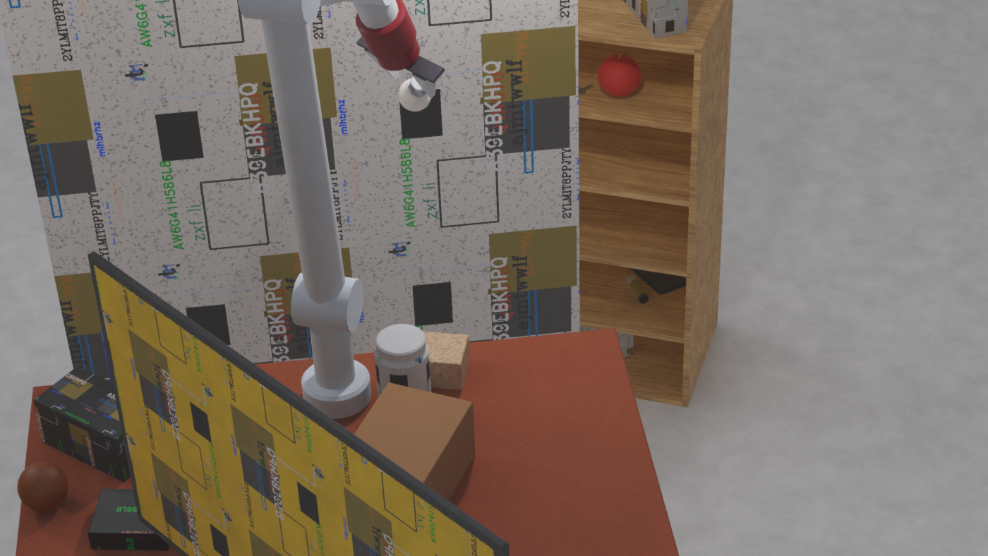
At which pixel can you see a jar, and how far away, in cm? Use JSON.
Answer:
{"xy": [402, 358], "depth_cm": 227.3}

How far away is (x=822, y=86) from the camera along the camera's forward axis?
4.668 m

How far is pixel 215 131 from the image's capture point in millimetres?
2643

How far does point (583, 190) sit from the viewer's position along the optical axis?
3519 millimetres

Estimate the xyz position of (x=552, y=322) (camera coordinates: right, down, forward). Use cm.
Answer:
(8.8, 6.6, 291.1)

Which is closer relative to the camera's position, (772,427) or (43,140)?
(43,140)

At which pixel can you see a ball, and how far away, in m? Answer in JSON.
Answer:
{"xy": [42, 486], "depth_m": 2.193}

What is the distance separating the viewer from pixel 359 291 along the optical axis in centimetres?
228.5

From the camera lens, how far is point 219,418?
6.030ft

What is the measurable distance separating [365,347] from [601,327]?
0.891 meters

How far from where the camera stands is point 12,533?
138.94 inches

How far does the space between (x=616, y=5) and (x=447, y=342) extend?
1188 mm

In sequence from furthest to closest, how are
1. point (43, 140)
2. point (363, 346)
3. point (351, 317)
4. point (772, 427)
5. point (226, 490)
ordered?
point (772, 427)
point (363, 346)
point (43, 140)
point (351, 317)
point (226, 490)

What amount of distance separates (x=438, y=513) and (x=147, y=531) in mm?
654

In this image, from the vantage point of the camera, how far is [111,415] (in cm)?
225.6

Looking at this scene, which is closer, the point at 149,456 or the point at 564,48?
the point at 149,456

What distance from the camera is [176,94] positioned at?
260.1 centimetres

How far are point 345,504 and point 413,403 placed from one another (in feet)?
1.686

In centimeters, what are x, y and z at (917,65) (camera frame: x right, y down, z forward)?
(102.8, -51.4, 473.0)
